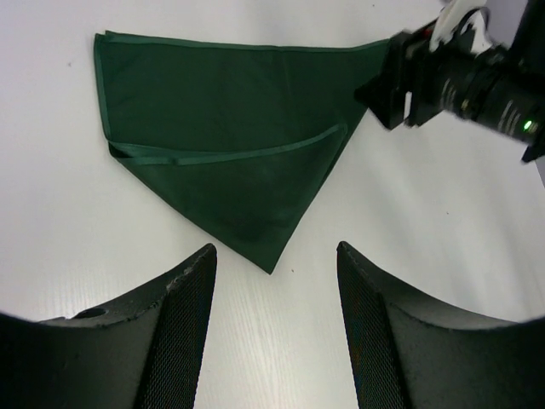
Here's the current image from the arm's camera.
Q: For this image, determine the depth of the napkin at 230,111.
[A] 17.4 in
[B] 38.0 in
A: A
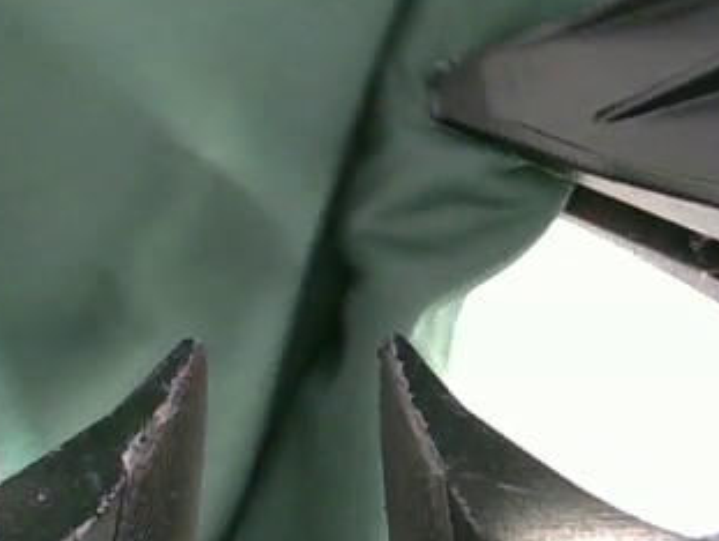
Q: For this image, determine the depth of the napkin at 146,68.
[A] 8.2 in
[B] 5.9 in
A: B
